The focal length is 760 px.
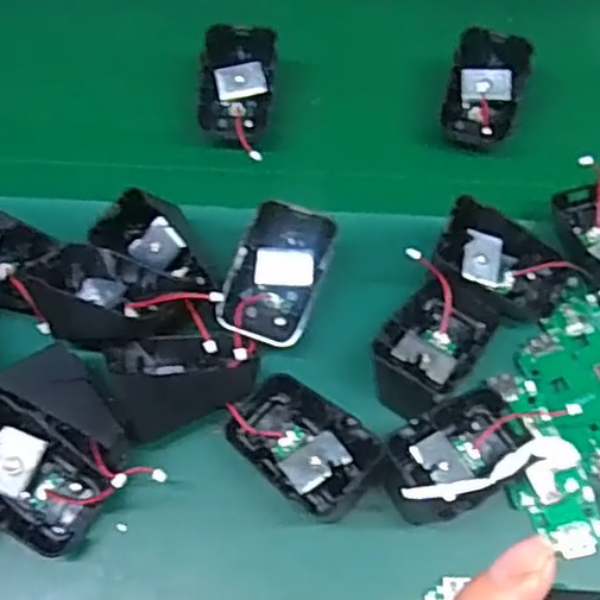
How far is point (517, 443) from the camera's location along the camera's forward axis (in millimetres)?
353

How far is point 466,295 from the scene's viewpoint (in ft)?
1.25

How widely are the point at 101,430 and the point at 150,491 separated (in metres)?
0.04

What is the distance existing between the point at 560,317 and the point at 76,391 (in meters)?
0.24

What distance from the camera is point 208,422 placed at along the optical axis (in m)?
0.37

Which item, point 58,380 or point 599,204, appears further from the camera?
point 599,204

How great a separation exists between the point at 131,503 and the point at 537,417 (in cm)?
19.8

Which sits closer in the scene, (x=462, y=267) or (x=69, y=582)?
(x=69, y=582)

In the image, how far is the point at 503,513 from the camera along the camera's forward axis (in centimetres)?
35.2

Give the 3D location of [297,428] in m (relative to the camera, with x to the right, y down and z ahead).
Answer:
(-0.001, 0.061, 0.361)

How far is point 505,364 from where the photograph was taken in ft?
1.25

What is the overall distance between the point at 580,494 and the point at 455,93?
0.24 meters

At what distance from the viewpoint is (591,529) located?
344mm

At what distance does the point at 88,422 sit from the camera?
0.33 meters

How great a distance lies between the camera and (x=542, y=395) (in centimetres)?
37.0

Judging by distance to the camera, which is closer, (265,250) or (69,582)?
(69,582)

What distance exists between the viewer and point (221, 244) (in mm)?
417

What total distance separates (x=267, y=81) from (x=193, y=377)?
0.19 m

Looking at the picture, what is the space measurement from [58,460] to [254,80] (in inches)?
9.79

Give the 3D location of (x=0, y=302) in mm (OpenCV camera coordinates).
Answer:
(-155, 1, 394)

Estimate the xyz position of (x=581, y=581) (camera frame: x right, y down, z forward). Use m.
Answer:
(0.125, 0.125, 0.336)
